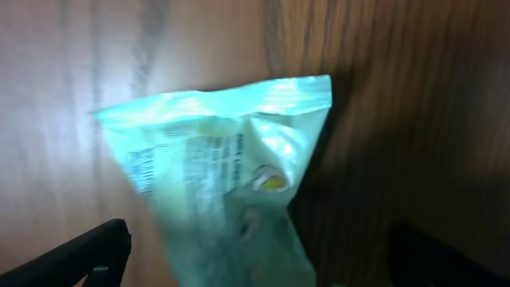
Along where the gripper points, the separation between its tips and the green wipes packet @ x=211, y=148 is 0.4 inches.
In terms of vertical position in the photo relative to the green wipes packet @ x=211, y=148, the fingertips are further down.
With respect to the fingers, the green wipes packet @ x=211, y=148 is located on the left.
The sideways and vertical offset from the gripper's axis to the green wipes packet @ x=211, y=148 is 0.6 inches to the left and 1.2 inches up.
